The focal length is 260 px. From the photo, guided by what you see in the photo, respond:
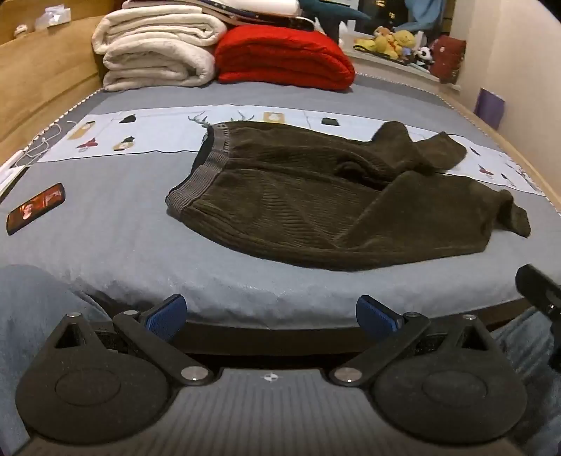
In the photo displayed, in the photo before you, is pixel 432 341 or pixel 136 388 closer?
pixel 136 388

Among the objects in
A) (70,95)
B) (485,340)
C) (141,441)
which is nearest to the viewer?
(141,441)

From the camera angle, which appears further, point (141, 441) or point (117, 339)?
point (117, 339)

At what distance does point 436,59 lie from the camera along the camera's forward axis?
1.318m

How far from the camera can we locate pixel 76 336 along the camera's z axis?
74 mm

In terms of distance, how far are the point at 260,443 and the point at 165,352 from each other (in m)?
0.043

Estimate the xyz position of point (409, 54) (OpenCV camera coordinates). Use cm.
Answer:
(99.6, -131.5, 136.5)

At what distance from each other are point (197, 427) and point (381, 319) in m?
0.093

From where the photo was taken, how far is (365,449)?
35 mm

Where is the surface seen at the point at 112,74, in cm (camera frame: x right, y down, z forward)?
(-64.2, -64.2, 75.4)

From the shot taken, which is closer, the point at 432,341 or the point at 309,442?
the point at 309,442

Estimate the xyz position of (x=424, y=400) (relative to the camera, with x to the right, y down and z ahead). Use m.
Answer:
(0.035, 0.039, 0.044)

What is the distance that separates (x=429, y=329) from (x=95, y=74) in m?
1.305

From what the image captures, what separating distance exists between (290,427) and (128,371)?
44 millimetres

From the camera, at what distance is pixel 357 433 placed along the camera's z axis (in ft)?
0.130

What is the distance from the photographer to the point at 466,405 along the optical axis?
0.124 ft

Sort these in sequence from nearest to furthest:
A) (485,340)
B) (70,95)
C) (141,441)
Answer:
(141,441) → (485,340) → (70,95)

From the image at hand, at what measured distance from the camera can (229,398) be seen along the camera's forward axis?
5.2 centimetres

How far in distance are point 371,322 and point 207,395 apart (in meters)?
0.093

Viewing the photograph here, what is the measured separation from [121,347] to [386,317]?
0.363 ft

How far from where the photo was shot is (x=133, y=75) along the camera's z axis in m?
0.761

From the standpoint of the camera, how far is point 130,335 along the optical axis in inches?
3.00

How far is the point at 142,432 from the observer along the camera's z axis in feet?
0.118
